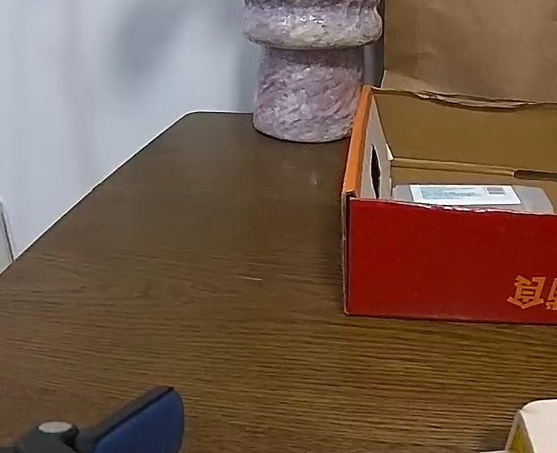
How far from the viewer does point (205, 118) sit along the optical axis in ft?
2.13

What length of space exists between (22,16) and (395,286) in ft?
2.15

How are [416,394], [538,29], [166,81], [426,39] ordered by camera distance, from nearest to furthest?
[416,394]
[538,29]
[426,39]
[166,81]

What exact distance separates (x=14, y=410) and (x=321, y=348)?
15.8cm

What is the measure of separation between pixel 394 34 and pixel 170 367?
0.41 m

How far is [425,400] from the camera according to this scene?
0.852 feet

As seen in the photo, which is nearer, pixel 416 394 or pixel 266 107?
pixel 416 394

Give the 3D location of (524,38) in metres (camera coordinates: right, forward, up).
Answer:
(0.224, 0.505, 0.179)

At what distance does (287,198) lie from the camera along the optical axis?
45.6cm

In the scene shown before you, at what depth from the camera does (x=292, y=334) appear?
0.31m

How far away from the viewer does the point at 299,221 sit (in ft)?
1.40

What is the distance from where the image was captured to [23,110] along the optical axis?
2.541ft

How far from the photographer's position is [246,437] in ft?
0.81

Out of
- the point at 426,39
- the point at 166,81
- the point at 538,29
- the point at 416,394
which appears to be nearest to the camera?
the point at 416,394

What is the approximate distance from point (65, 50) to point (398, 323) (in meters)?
0.60

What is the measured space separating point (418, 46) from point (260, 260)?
11.91 inches

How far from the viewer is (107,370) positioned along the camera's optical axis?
285 mm

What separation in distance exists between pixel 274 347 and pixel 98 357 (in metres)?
0.09

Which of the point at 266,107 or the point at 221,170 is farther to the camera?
the point at 266,107

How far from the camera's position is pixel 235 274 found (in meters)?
0.36

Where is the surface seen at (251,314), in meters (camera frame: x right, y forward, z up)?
(-0.015, 0.327, -0.048)

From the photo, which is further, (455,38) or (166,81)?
(166,81)

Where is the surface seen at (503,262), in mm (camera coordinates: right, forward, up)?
(112, 285, -18)
